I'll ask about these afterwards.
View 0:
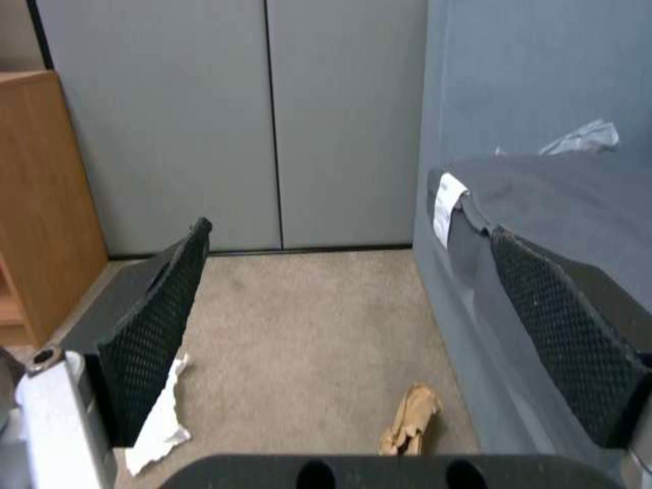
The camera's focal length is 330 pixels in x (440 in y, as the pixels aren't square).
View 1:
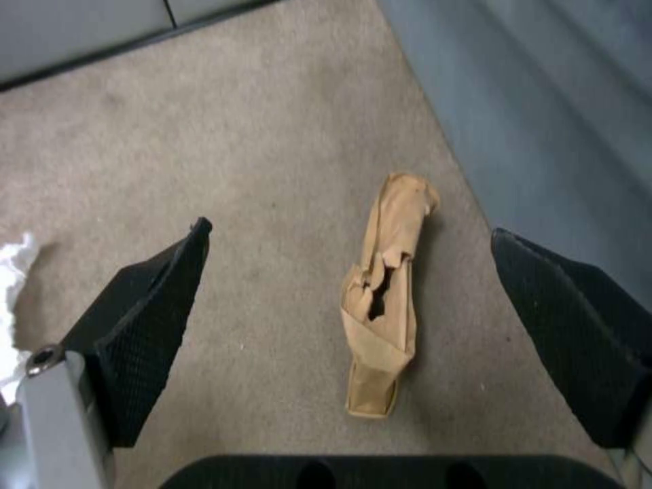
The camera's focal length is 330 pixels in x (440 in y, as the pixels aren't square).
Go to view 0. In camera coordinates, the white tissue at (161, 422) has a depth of 575 millimetres.
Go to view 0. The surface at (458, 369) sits 615 millimetres from the camera.
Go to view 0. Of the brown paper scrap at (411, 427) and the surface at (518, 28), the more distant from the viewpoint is the surface at (518, 28).
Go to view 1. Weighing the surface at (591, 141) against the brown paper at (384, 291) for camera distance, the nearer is the surface at (591, 141).
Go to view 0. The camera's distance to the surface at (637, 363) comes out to 68 millimetres.
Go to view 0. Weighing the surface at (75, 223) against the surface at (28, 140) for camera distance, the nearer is the surface at (28, 140).
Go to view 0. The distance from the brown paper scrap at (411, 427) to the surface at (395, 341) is 235 millimetres.
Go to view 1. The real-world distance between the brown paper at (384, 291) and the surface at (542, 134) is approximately 141 millimetres.
